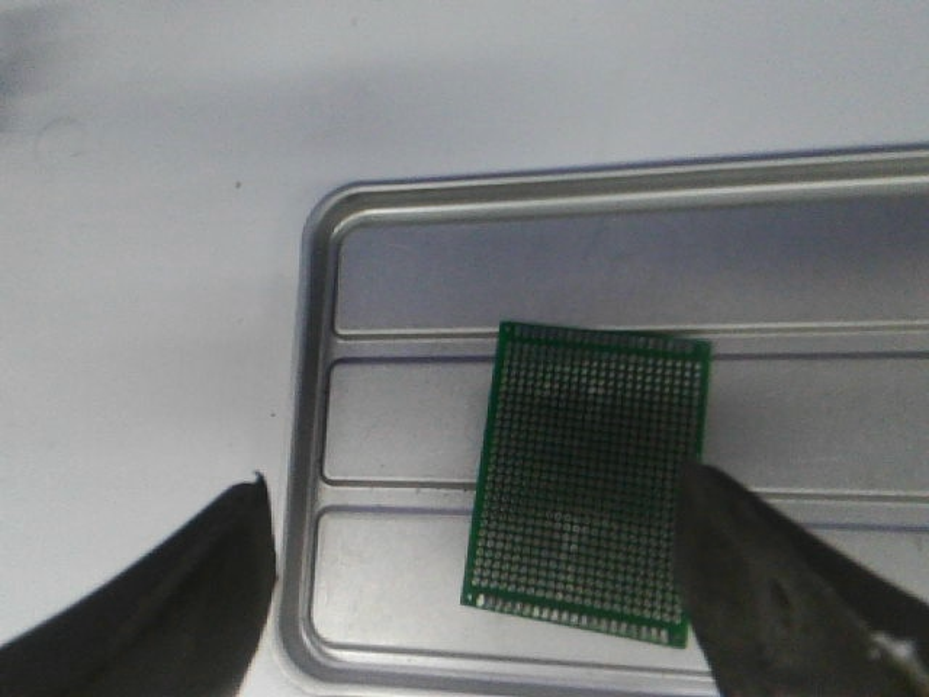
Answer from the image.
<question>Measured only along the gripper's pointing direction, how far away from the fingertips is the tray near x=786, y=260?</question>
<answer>10.4 cm</answer>
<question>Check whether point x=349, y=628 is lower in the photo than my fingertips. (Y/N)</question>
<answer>Y</answer>
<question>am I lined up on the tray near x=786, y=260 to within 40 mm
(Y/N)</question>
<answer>N</answer>
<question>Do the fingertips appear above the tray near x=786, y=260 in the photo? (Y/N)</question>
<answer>N</answer>
